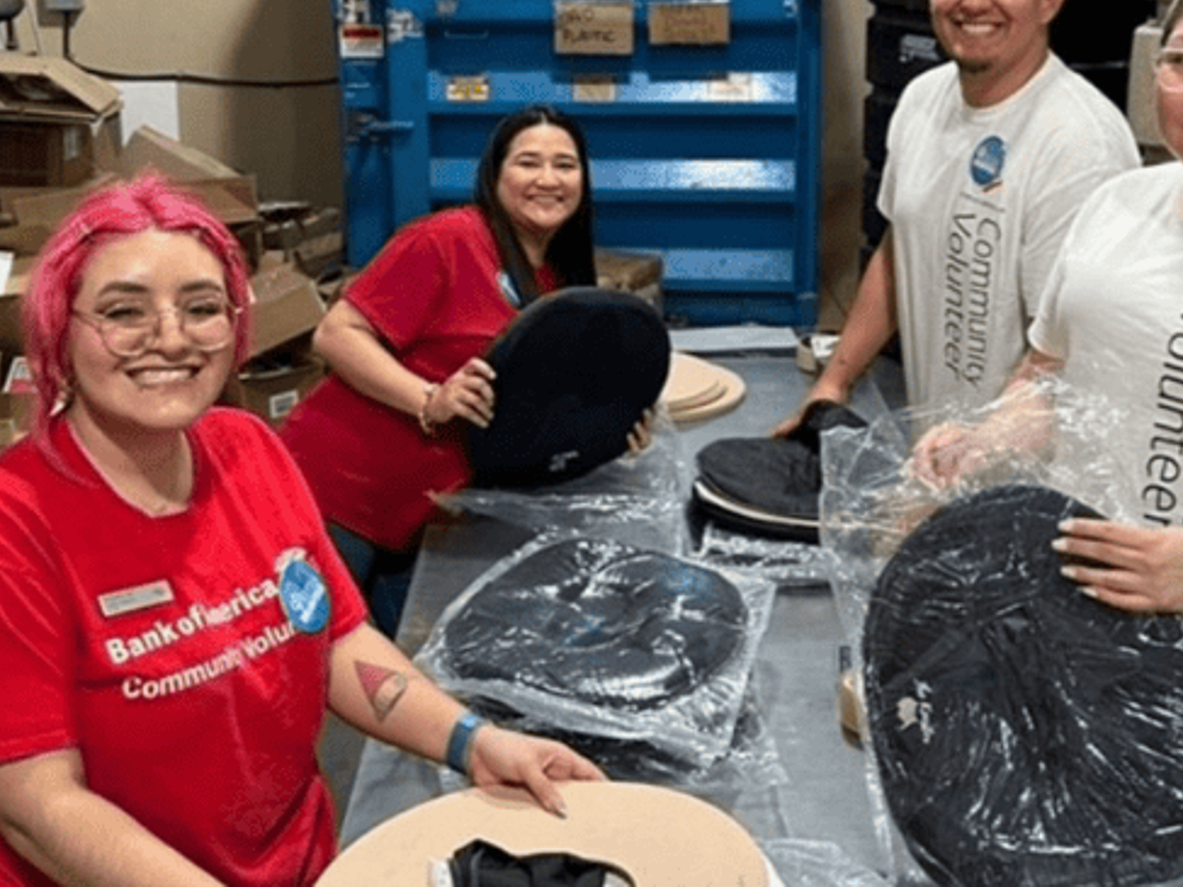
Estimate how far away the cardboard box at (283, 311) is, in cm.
400.8
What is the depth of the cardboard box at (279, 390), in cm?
402.0
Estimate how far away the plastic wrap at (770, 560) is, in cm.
207.6
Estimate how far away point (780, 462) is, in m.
2.215
